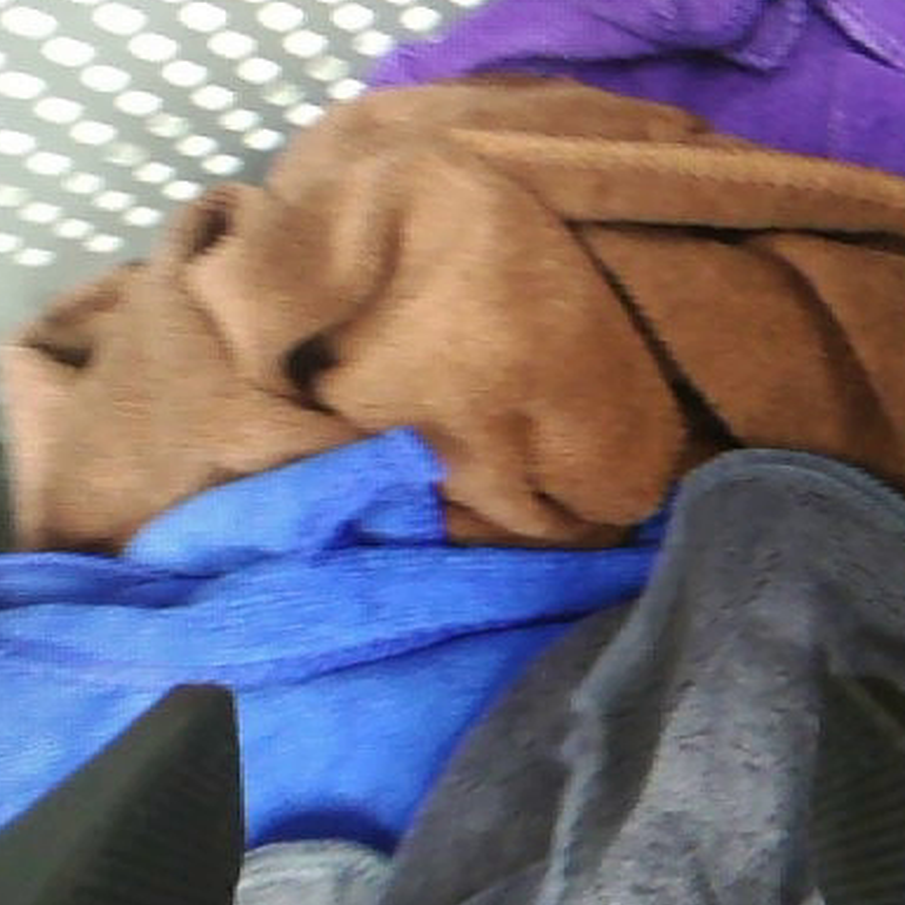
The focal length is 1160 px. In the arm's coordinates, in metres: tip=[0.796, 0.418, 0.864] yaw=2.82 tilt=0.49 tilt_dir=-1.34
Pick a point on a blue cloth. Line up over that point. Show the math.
Blue cloth: at (247, 628)
Spot straight below the gripper: (564, 728)
Offset right in the image ≈ -0.061 m
Offset up in the image ≈ 0.007 m
Image right, in the arm's axes = (cos(yaw), sin(yaw)) = (cos(2.82), sin(2.82)) = (-0.949, 0.316)
Image up, in the arm's axes = (-sin(yaw), cos(yaw)) = (-0.316, -0.949)
Move = offset right · image right + offset up · image up = -0.061 · (-0.949, 0.316) + 0.007 · (-0.316, -0.949) = (0.056, -0.026) m
New position = tip + move = (0.796, 0.418) + (0.056, -0.026) = (0.852, 0.392) m
Length of the move = √(0.056² + (-0.026)²) = 0.062 m
Lined up before the move (within 0.02 m)? 0.062 ≥ 0.02, so no
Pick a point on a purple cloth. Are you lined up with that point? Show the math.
Purple cloth: at (833, 66)
Spot straight below the gripper: (564, 728)
Offset right in the image ≈ 0.032 m
Offset up in the image ≈ 0.114 m
Image right, in the arm's axes = (cos(yaw), sin(yaw)) = (cos(2.82), sin(2.82)) = (-0.949, 0.316)
Image up, in the arm's axes = (-sin(yaw), cos(yaw)) = (-0.316, -0.949)
Move = offset right · image right + offset up · image up = 0.032 · (-0.949, 0.316) + 0.114 · (-0.316, -0.949) = (-0.066, -0.098) m
New position = tip + move = (0.796, 0.418) + (-0.066, -0.098) = (0.730, 0.320) m
Length of the move = √((-0.066)² + (-0.098)²) = 0.118 m
Lined up (within 0.02 m)? 0.118 ≥ 0.02, so no
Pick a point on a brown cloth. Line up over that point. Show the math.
Brown cloth: at (551, 325)
Spot straight below the gripper: (564, 728)
Offset right in the image ≈ -0.011 m
Offset up in the image ≈ 0.056 m
Image right, in the arm's axes = (cos(yaw), sin(yaw)) = (cos(2.82), sin(2.82)) = (-0.949, 0.316)
Image up, in the arm's axes = (-sin(yaw), cos(yaw)) = (-0.316, -0.949)
Move = offset right · image right + offset up · image up = -0.011 · (-0.949, 0.316) + 0.056 · (-0.316, -0.949) = (-0.007, -0.057) m
New position = tip + move = (0.796, 0.418) + (-0.007, -0.057) = (0.789, 0.361) m
Length of the move = √((-0.007)² + (-0.057)²) = 0.057 m
Lined up before the move (within 0.02 m)? 0.057 ≥ 0.02, so no
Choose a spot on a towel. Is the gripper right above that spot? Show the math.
Towel: at (786, 628)
Spot straight below the gripper: (564, 728)
Offset right in the image ≈ 0.024 m
Offset up in the image ≈ 0.007 m
Image right, in the arm's axes = (cos(yaw), sin(yaw)) = (cos(2.82), sin(2.82)) = (-0.949, 0.316)
Image up, in the arm's axes = (-sin(yaw), cos(yaw)) = (-0.316, -0.949)
Move = offset right · image right + offset up · image up = 0.024 · (-0.949, 0.316) + 0.007 · (-0.316, -0.949) = (-0.025, 0.001) m
New position = tip + move = (0.796, 0.418) + (-0.025, 0.001) = (0.771, 0.419) m
Length of the move = √((-0.025)² + 0.001²) = 0.025 m
Lined up (within 0.02 m)? 0.025 ≥ 0.02, so no
